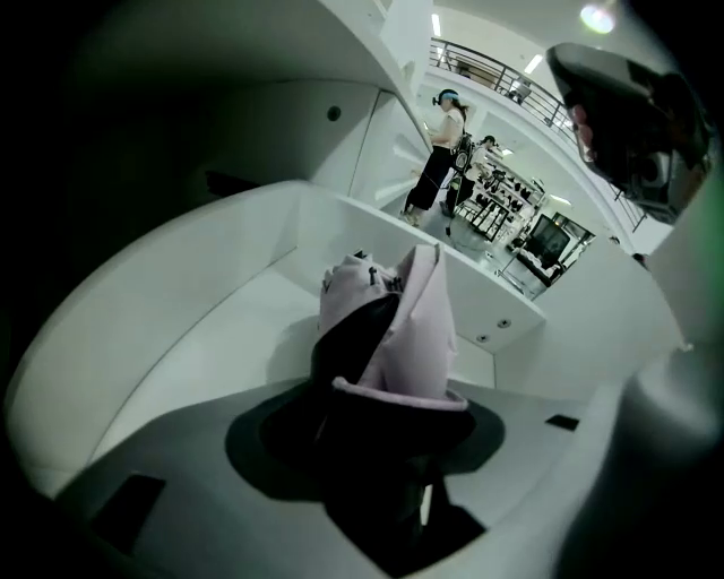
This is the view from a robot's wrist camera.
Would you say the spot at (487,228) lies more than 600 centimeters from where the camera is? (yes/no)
No.
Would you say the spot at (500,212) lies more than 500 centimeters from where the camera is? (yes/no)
No.
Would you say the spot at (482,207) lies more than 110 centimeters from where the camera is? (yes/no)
Yes.
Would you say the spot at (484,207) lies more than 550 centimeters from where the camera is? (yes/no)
No.
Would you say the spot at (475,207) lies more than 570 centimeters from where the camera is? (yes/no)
No.
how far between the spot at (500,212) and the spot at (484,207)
Roughly 31.9 centimeters in a straight line.
